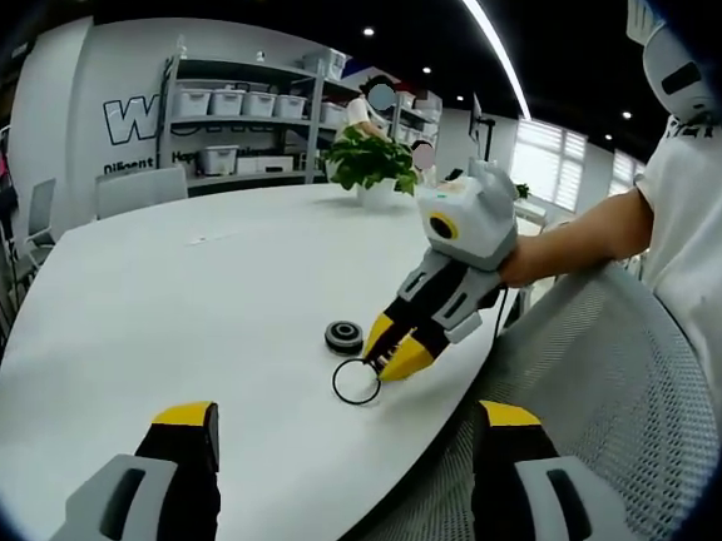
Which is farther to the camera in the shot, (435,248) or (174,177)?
(174,177)

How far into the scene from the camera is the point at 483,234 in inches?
7.22

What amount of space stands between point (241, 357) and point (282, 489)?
0.494ft

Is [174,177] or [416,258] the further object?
[174,177]

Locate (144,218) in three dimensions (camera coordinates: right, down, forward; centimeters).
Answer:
(-72.6, -18.9, 66.3)

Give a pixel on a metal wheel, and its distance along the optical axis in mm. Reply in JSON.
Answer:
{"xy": [345, 336], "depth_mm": 283}

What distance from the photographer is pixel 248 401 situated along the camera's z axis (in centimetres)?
20.4

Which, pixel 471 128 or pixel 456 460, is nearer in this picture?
pixel 456 460

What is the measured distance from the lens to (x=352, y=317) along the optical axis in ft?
1.14

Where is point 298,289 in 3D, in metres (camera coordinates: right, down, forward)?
(-0.094, 0.029, 0.395)

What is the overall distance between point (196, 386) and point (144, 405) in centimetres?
6.2

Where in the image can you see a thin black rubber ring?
(356, 381)

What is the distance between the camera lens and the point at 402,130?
3.65 metres

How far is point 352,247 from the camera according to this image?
0.59 m

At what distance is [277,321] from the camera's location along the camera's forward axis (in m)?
0.32

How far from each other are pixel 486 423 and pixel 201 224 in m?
0.77

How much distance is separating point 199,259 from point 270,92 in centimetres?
286.1

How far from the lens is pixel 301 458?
16.4cm

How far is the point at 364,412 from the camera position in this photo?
0.705ft
